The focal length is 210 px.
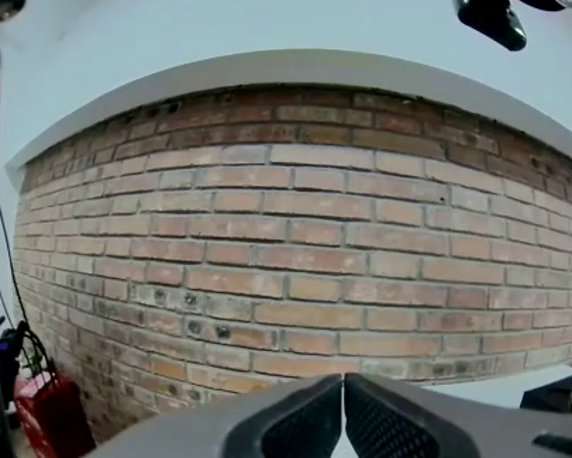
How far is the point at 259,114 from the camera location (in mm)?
528

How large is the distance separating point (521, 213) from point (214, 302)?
797 mm

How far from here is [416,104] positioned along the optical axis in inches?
17.93

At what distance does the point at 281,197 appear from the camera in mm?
472

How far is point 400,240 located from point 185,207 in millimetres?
498

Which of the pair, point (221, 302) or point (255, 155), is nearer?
point (221, 302)

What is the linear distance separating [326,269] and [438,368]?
348 millimetres

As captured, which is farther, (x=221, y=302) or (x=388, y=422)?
(x=221, y=302)

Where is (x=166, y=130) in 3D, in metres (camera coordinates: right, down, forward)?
(-0.340, -0.282, 0.586)

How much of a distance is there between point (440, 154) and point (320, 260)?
38.3 cm

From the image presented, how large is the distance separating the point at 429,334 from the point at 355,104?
1.866ft

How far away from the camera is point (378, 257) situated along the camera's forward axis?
405 millimetres

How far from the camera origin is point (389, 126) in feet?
1.500

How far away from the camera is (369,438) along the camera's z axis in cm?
6.0

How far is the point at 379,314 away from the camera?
0.380 metres

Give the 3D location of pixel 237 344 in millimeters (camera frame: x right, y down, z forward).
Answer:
(-117, 246, 430)

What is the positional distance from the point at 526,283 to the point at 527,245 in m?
0.103

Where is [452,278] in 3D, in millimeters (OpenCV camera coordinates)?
(358, 96, 359)

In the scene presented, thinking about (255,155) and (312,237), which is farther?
(255,155)

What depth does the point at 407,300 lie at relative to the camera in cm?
37.3

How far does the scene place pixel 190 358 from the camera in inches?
17.61
